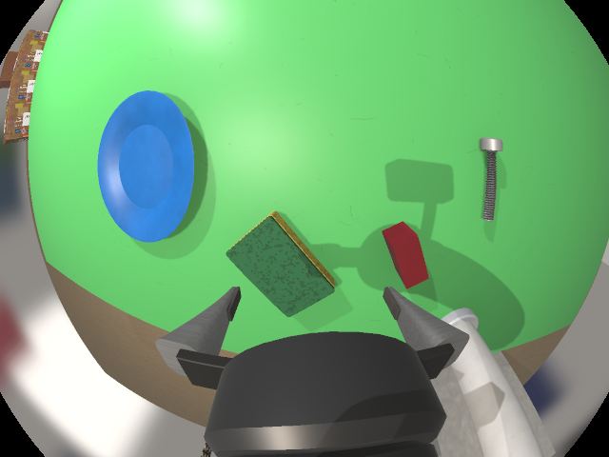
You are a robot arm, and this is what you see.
Q: Which is further off, the sponge @ <281, 266> or the block @ <406, 254>?
A: The sponge.
Q: What is the direct line distance between the spot at <352, 41> and the sponge @ <281, 266>? (Unit: cm) Round it.
A: ~26 cm.
Q: Compute the depth of the bolt @ <491, 176> in camera coordinates. (Unit: cm) Round it.
A: ~18 cm.
Q: Not the pixel distance, the real one: how far is the block @ <406, 254> from the bolt @ <491, 176>? (Unit: cm) Round it.
A: ~15 cm.
